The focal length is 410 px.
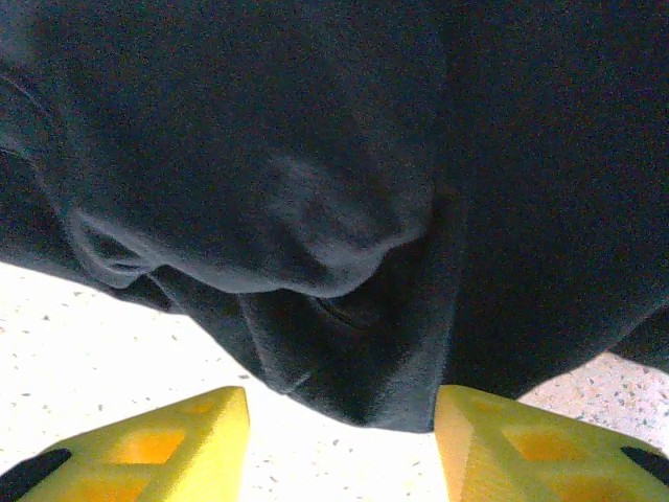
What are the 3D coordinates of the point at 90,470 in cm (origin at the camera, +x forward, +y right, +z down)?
(6.0, -3.6, 3.2)

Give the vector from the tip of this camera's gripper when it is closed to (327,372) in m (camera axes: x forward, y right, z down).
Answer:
(0.052, -0.004, 0.007)

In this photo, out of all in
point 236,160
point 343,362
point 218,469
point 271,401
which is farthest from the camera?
point 271,401

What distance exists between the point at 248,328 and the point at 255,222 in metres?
0.051

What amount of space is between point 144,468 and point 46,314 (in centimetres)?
14.9

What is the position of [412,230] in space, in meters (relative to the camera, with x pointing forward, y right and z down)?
(0.113, 0.021, -0.007)

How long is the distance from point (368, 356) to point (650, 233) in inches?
3.77

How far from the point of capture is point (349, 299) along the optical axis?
0.139 meters

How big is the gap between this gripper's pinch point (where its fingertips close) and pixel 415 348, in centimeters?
3.9

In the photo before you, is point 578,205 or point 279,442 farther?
point 279,442

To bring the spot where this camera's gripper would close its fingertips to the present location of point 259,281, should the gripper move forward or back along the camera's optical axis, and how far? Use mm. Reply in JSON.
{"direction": "forward", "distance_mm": 31}

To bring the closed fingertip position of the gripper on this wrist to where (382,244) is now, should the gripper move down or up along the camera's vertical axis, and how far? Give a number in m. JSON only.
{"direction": "up", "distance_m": 0.038}

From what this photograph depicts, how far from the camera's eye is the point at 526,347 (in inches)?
5.40

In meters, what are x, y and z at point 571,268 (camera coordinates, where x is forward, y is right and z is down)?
(0.131, 0.076, 0.004)

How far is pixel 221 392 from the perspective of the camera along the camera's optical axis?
86 millimetres

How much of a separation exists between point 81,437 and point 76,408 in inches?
5.23

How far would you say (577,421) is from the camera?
72mm

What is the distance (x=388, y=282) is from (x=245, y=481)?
0.114 metres

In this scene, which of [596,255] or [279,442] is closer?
[596,255]

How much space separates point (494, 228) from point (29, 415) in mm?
206

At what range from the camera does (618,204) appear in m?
0.126

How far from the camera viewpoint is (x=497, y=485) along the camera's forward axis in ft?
0.200

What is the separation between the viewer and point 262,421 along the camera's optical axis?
175 millimetres

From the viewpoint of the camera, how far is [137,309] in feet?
0.567

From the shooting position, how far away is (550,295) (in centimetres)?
13.4

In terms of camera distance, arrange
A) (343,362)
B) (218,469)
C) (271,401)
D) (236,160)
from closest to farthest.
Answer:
(218,469)
(236,160)
(343,362)
(271,401)

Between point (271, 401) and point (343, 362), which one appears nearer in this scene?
point (343, 362)
